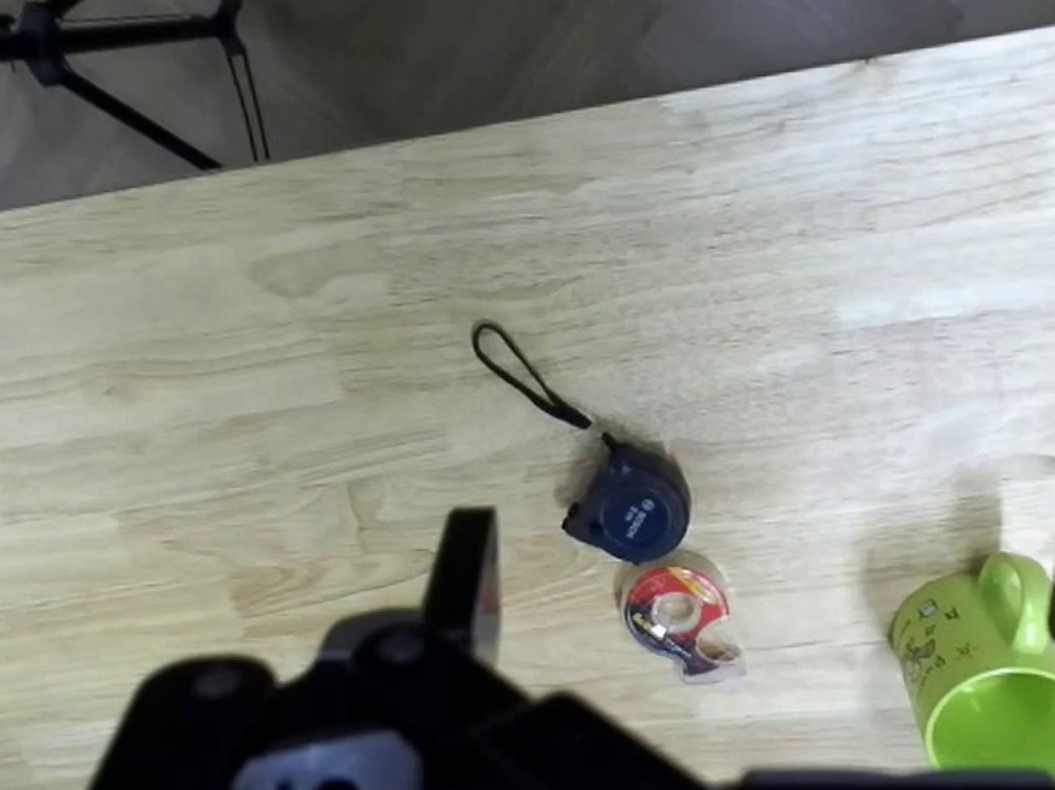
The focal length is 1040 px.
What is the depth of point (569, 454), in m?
0.61
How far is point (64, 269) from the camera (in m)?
0.59
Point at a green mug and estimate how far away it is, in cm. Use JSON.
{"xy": [987, 720], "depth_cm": 61.4}
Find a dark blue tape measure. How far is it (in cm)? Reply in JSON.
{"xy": [630, 515], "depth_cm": 58.1}
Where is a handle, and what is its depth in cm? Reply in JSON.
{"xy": [1013, 575], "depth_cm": 55.7}
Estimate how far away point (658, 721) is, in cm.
67.6
